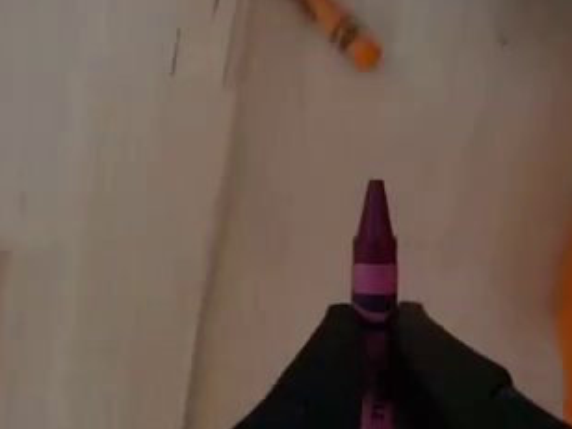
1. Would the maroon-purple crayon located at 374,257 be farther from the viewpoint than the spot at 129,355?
no
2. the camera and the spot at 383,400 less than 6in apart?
yes
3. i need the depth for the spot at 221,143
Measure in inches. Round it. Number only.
8
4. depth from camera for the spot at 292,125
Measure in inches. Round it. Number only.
8
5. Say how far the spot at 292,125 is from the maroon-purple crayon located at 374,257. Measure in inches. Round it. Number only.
4
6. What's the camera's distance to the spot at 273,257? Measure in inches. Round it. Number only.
8
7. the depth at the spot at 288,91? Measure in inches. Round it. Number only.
8
